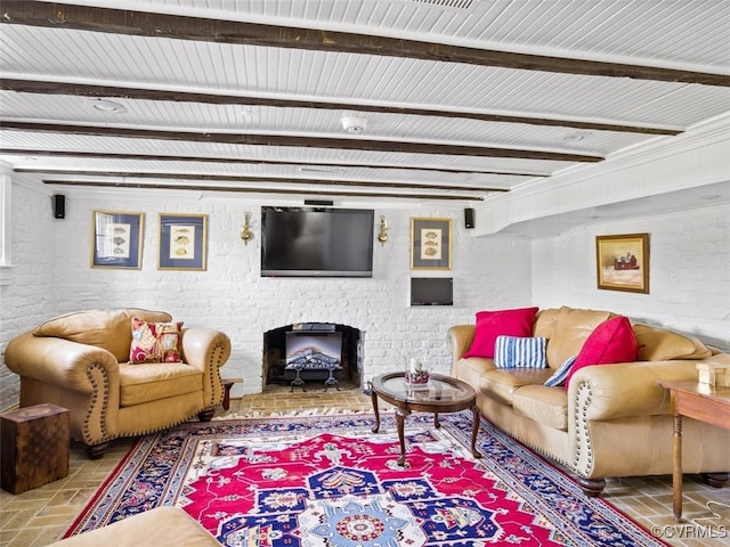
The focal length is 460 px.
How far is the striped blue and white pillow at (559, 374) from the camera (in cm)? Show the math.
Opposite edges: (576, 356), (547, 386)
Actual size ≈ 29.0 cm
Size in the image = √((576 - 547)² + (386 - 356)²) = 42 px
Distance = focal length × actual size / size in the image = 460 × 29.0 / 42 = 317.6 cm
